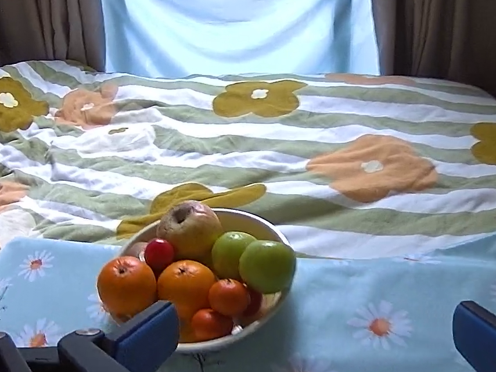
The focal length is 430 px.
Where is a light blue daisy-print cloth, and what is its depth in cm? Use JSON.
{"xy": [359, 344], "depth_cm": 38.8}
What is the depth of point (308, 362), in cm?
37.3
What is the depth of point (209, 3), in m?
1.522
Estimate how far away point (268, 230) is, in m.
0.473
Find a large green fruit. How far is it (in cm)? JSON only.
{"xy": [266, 263], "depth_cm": 38.0}
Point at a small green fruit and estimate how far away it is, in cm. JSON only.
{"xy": [230, 245], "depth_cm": 42.2}
